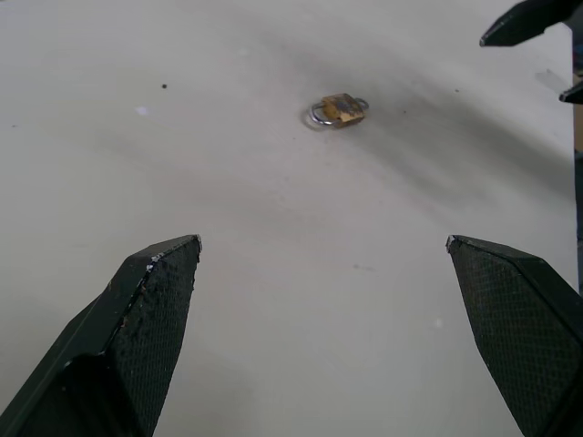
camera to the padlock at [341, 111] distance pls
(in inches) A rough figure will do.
9 inches
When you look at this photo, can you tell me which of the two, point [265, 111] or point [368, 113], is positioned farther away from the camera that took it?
point [368, 113]
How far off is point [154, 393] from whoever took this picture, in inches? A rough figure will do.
3 inches
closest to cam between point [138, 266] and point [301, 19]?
point [138, 266]
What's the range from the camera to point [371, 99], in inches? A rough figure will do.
10 inches
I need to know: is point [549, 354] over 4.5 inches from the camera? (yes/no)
no
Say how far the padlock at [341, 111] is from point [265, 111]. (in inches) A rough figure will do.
2 inches
